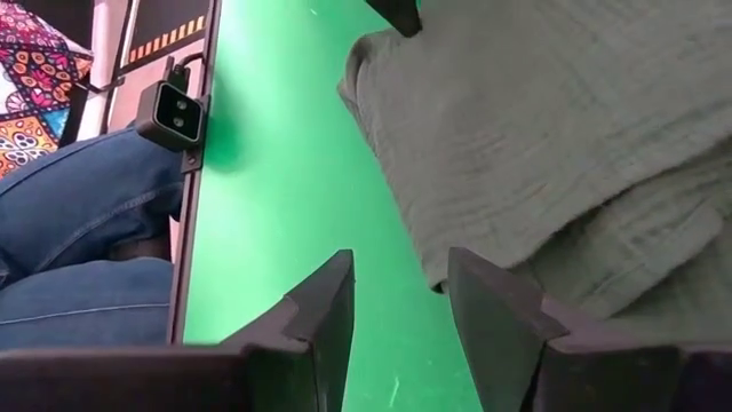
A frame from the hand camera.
The spot at x=443, y=363 sits 0.20 meters from the camera.
The distance from the camera to the spot at x=130, y=240 is 0.59 meters.
The scene depth at the spot at x=89, y=389 is 0.03 meters.
Looking through the camera, the spot at x=365, y=298 is about 0.23 meters away.
distance from the spot at x=365, y=298 to the spot at x=299, y=65 is roughly 0.22 meters
Seen from the camera, the spot at x=18, y=150 lies at a depth of 1.69 meters.
The spot at x=68, y=278 appears at a camera distance of 0.48 meters.
The spot at x=299, y=65 is at a depth of 0.33 meters.
